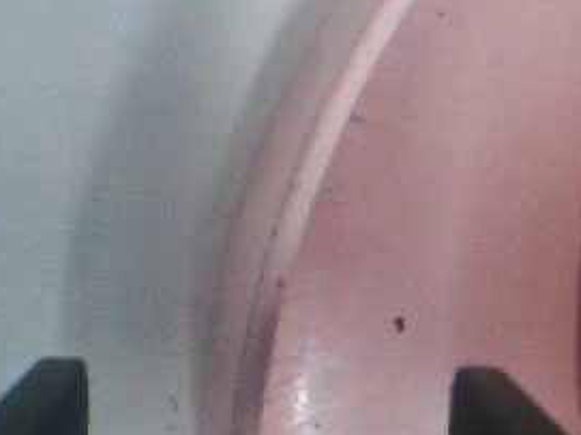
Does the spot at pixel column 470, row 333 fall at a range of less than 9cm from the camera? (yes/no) no
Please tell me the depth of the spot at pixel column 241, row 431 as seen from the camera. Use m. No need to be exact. Maybe 0.15m.
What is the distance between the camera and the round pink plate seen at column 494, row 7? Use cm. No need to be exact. 16cm or so.
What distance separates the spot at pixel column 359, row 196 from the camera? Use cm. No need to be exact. About 16cm from the camera.
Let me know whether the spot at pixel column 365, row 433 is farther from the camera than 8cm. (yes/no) yes
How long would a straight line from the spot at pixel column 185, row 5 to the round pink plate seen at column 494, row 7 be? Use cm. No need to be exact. Roughly 5cm in a straight line.
